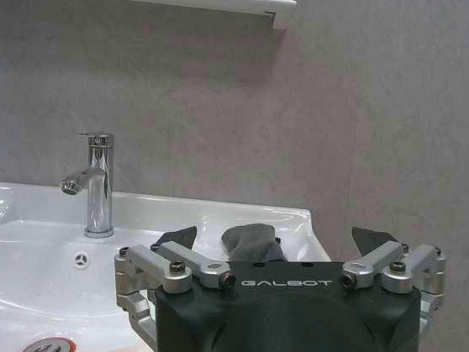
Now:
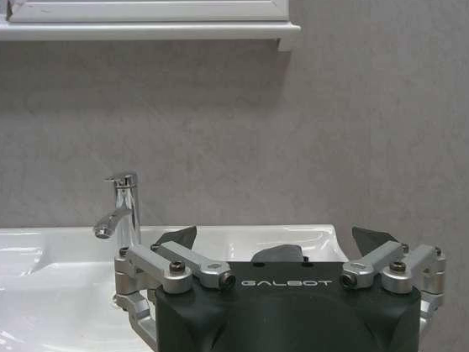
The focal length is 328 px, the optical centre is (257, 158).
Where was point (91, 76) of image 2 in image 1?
[78, 32]
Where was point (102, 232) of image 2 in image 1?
[69, 187]
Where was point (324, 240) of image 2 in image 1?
[298, 223]
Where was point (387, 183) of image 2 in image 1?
[367, 174]
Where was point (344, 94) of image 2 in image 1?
[334, 80]
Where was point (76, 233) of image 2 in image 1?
[46, 191]
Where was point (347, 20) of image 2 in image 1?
[345, 5]
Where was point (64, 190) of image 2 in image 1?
[38, 146]
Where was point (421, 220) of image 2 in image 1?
[398, 215]
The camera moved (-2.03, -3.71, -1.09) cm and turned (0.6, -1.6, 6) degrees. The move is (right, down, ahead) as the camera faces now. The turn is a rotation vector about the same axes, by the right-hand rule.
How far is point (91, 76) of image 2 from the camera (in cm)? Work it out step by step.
Same point in image 1: (78, 32)
Lens distortion: small
Without the rotation = (78, 32) rotated by (-0.6, 1.6, -6) degrees = (79, 56)
Shift in y = 56 - 76 = -20 px
Pixels from centre = 56 - 158 = -102 px
Depth = (focal length × move down - pixels from centre × move ahead) / shift = (328 × (-3.71) - (-102) × (-1.09)) / (-20) = (-1216.88 - 111.18) / (-20) = -1328.06 / (-20) = 66.4 cm
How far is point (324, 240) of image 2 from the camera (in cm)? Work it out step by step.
Same point in image 1: (298, 223)
Lens distortion: small
Without the rotation = (298, 223) rotated by (-0.6, 1.6, -6) degrees = (314, 222)
Shift in y = 222 - 240 = -18 px
Pixels from centre = 222 - 158 = 64 px
Depth = (focal length × move down - pixels from centre × move ahead) / shift = (328 × (-3.71) - 64 × (-1.09)) / (-18) = (-1216.88 - (-69.76)) / (-18) = -1147.12 / (-18) = 63.7 cm
